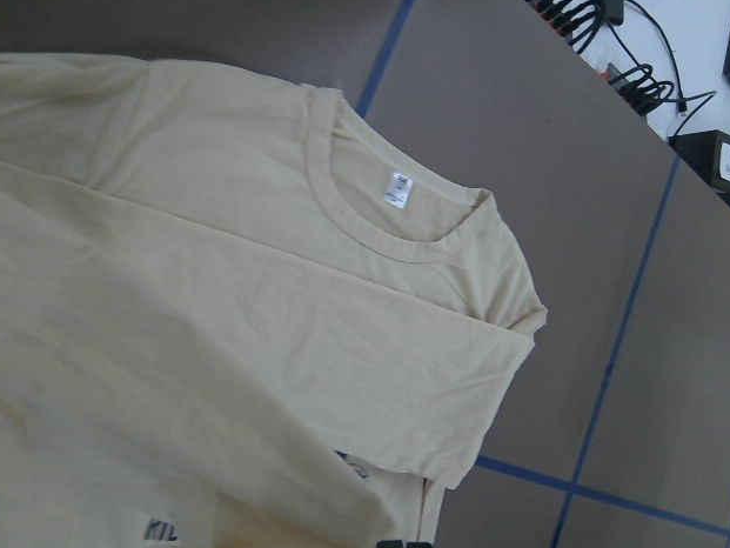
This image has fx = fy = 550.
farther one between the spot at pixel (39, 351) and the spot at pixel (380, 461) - The spot at pixel (380, 461)
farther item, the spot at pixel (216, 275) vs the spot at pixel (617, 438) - The spot at pixel (617, 438)
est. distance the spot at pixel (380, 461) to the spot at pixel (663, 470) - 448 millimetres
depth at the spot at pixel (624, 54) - 727 millimetres
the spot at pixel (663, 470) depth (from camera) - 675 millimetres
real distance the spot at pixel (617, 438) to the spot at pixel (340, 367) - 387 millimetres
